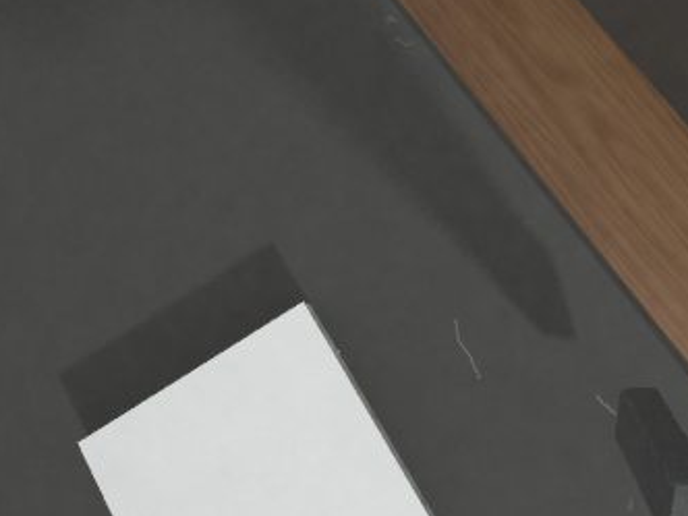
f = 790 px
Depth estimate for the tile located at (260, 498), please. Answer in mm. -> Around 148mm.
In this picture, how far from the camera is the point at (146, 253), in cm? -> Around 16.7cm.
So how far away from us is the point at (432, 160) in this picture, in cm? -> Around 16.1cm.
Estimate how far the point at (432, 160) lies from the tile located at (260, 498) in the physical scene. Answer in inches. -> Around 2.9in.
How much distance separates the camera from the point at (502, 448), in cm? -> Around 15.0cm.
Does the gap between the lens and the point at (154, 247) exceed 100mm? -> Yes.
